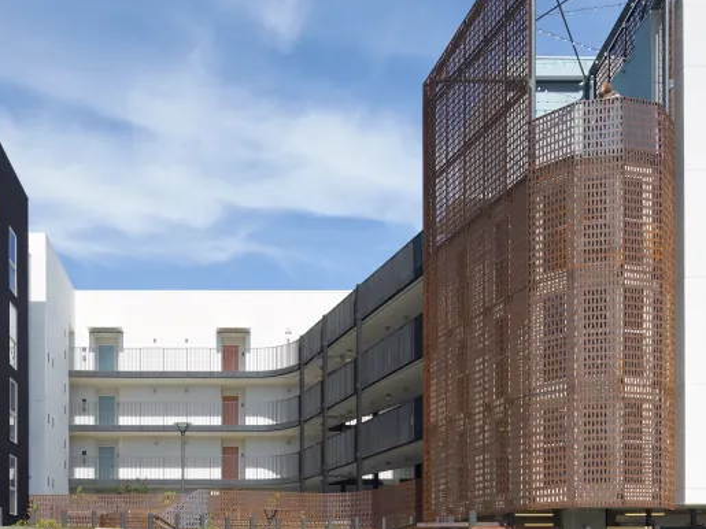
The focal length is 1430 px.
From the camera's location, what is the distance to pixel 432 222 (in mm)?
35170

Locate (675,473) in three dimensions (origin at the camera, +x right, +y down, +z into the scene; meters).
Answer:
(6.12, 3.99, 28.16)

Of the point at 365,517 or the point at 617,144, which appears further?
the point at 365,517

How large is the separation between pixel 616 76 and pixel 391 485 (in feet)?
42.9

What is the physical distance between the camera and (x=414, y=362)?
1501 inches

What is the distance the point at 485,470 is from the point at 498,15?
9.57m

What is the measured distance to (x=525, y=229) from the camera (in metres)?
28.7

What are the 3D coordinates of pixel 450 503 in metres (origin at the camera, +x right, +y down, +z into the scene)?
(2.17, 5.37, 32.69)

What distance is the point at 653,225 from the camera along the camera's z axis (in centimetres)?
2779

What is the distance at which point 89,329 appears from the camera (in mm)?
64209

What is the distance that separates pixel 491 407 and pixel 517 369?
1.74 meters

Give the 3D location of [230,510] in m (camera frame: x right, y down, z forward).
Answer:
(-3.54, 7.13, 41.60)

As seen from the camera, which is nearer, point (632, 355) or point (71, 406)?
point (632, 355)

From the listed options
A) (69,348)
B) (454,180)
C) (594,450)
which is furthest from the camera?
(69,348)

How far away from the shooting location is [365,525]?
41760 millimetres

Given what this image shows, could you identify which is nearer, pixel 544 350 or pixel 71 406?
pixel 544 350

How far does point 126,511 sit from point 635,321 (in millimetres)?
18114

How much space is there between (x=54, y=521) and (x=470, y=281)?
12.1m

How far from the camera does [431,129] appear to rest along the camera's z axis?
35.7 metres

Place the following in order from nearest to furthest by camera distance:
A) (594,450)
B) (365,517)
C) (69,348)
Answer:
(594,450) < (365,517) < (69,348)

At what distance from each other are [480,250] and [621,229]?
4611mm

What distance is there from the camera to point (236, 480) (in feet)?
206

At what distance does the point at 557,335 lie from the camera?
27861 mm
